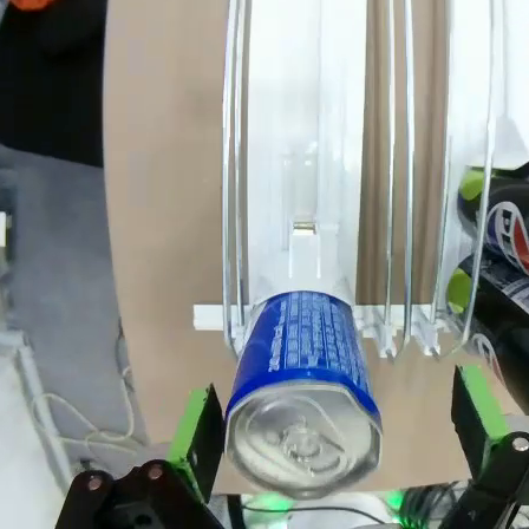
How wide does the blue can measure? Tell me briefly. Answer: roughly 4 cm
